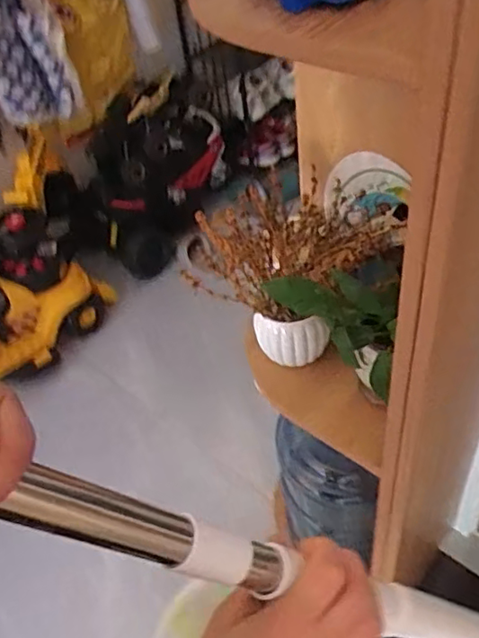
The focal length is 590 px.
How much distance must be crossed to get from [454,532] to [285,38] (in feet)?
3.800

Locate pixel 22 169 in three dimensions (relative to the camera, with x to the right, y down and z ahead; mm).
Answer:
(-576, -398, 1568)

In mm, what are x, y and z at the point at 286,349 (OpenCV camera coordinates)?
(67, 42, 843)

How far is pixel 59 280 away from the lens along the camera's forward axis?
1.623 meters

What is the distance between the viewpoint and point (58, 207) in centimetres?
187.7

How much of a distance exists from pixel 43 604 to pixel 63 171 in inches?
46.78

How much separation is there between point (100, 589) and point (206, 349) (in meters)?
0.792

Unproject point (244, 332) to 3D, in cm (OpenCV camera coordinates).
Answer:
(1.7, 4.0, 177.5)

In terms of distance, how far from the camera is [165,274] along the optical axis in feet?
6.271

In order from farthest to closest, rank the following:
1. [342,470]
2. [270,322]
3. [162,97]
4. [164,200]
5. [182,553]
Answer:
1. [164,200]
2. [162,97]
3. [342,470]
4. [270,322]
5. [182,553]

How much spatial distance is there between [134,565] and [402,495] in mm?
735

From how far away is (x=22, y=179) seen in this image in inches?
61.86

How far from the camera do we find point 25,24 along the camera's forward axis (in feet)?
4.846

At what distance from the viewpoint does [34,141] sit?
1698mm

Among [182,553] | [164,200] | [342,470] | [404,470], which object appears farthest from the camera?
[164,200]

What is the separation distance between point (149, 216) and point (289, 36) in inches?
63.72

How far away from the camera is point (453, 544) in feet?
4.180

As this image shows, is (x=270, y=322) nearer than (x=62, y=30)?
Yes

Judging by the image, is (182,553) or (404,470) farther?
(404,470)

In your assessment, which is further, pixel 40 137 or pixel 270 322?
pixel 40 137

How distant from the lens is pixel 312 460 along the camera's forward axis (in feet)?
3.310

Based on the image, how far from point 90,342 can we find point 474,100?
1580 millimetres

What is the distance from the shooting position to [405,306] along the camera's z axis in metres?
0.538
